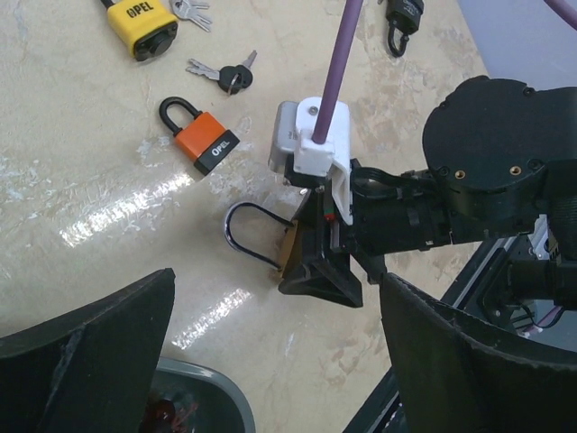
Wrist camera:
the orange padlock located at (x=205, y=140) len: 7.3 centimeters
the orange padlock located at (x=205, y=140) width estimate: 4.1 centimeters
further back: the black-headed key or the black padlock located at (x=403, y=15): the black padlock
